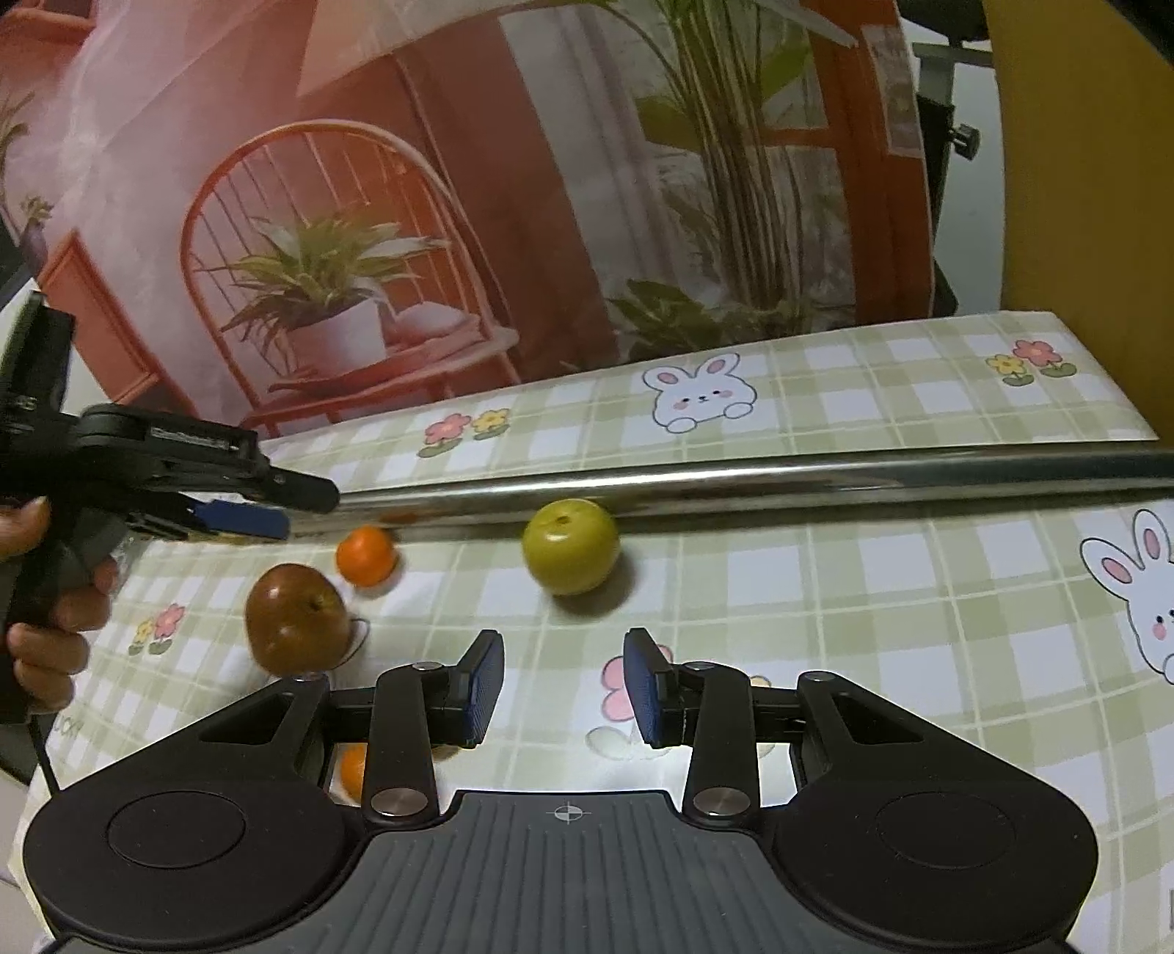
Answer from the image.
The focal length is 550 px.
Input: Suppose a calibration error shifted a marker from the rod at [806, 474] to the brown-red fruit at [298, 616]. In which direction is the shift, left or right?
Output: left
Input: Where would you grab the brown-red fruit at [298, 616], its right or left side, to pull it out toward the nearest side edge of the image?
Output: left
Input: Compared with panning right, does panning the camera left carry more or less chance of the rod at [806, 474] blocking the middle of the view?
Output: less
